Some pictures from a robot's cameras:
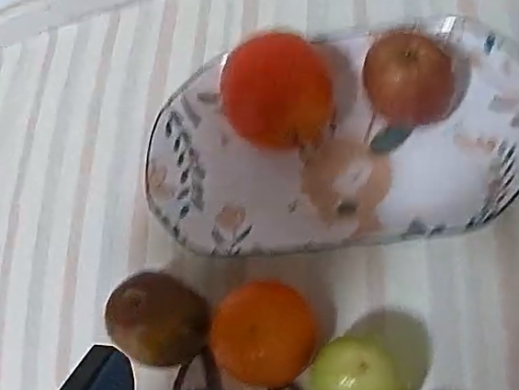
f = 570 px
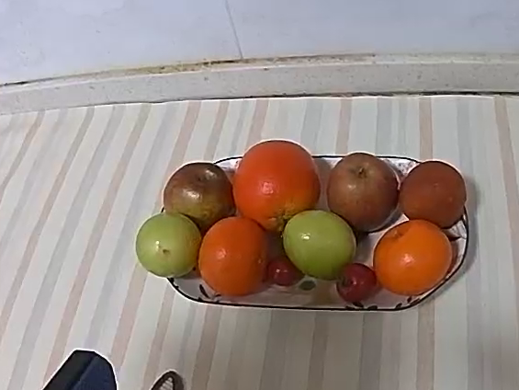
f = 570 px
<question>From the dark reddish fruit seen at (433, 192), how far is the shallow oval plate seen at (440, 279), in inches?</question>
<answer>around 2.8 inches</answer>
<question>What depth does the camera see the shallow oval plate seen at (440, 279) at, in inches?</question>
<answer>around 16.9 inches</answer>
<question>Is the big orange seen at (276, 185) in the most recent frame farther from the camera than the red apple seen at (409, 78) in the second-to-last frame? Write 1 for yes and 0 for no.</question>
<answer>1</answer>
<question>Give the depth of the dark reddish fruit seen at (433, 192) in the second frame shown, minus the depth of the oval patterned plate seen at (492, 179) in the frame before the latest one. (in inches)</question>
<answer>3.9 inches</answer>
